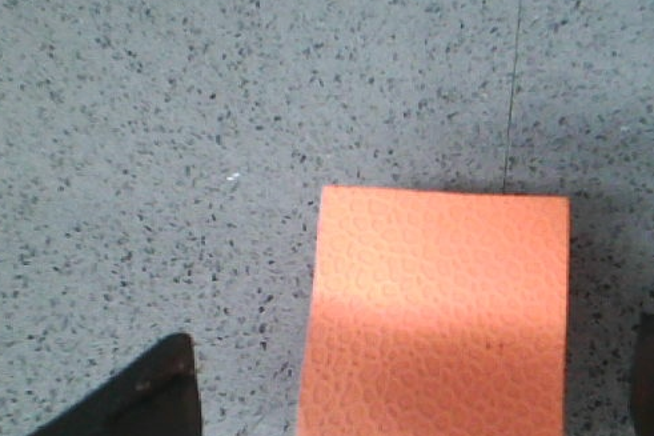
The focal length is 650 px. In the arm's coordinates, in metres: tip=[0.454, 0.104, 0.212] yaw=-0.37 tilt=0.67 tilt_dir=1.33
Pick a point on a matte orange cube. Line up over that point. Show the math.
Matte orange cube: at (437, 322)
Going straight down, the gripper lands at: (435, 380)
Gap right in the picture: about 0.001 m
Gap up in the picture: about 0.012 m
Picture right, in the arm's axes = (cos(yaw), sin(yaw)) = (cos(-0.37), sin(-0.37)) = (0.932, -0.362)
Picture up, in the arm's axes = (-sin(yaw), cos(yaw)) = (0.362, 0.932)
Move = gap right * picture right + gap up * picture up = 0.001 * (0.932, -0.362) + 0.012 * (0.362, 0.932) = (0.005, 0.011) m
Target = tip + move = (0.454, 0.104) + (0.005, 0.011) = (0.459, 0.115) m
Distance to move = sqrt(0.005^2 + 0.011^2) = 0.012 m
Lined up before the move (within 0.02 m)? 0.012 < 0.02, so yes
